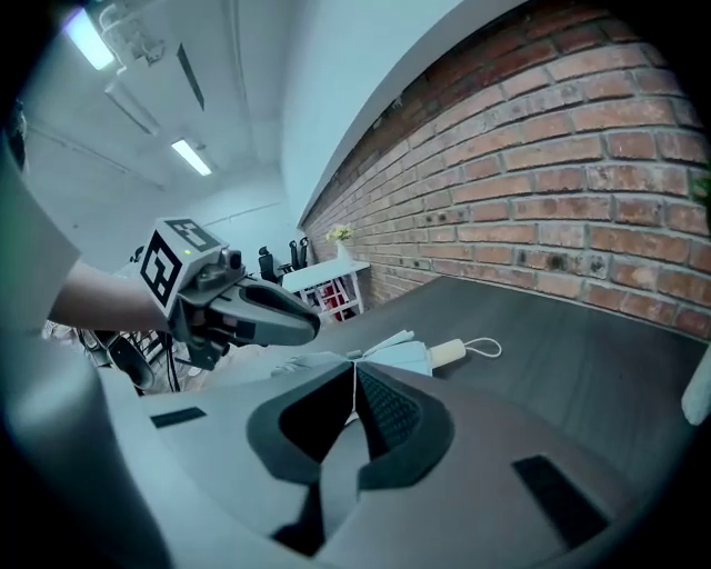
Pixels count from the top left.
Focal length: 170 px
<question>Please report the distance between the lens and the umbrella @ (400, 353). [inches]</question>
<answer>~8.1 inches</answer>
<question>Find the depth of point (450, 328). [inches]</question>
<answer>~12.5 inches</answer>
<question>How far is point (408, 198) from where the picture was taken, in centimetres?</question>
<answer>~61.8 centimetres</answer>
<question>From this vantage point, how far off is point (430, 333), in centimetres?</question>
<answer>~32.0 centimetres</answer>
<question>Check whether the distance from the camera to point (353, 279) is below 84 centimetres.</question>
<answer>No</answer>
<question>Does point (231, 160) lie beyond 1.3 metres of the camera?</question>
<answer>Yes</answer>
